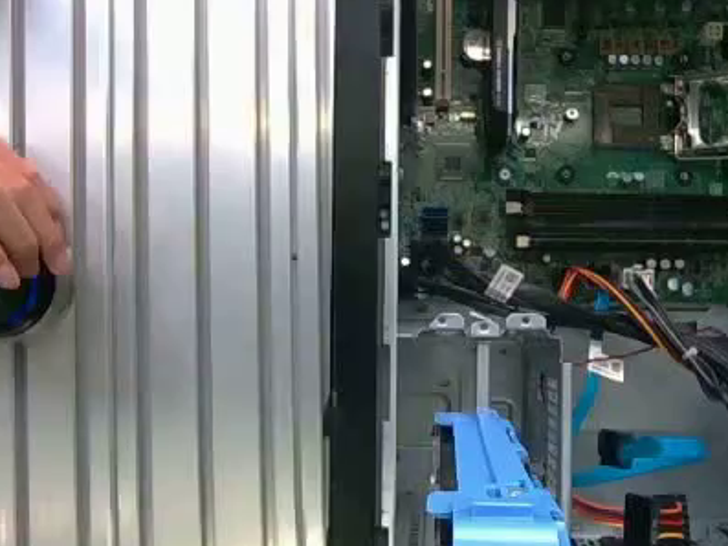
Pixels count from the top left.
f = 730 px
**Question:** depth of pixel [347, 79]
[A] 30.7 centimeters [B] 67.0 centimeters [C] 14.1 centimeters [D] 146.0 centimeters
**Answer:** A

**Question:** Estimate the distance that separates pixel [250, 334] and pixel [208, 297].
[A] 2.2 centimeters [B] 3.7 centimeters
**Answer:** B

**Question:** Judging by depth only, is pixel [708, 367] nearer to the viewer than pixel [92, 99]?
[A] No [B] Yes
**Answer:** B

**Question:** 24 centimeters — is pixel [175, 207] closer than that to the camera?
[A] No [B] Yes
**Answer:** A

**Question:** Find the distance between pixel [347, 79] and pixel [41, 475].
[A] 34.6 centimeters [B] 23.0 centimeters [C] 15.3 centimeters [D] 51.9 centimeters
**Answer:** A

